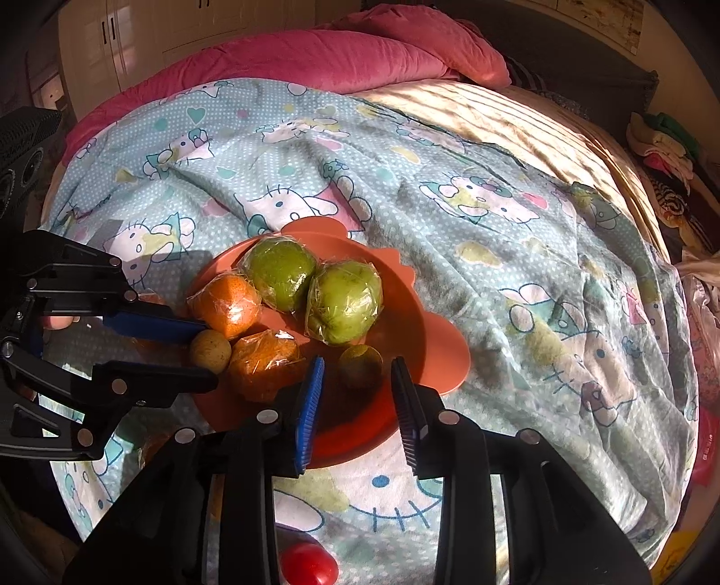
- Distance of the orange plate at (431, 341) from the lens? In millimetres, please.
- About 133 mm from the camera.
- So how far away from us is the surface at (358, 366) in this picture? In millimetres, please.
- I'd estimate 131 mm.
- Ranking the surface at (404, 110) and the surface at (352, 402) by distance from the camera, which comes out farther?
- The farther one is the surface at (404, 110).
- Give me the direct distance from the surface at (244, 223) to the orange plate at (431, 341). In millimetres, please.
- That's roughly 168 mm.
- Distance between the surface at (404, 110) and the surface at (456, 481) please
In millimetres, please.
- My estimate is 505 mm.
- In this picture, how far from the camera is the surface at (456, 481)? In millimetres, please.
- Estimated at 52 mm.
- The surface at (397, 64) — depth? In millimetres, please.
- 478 mm.
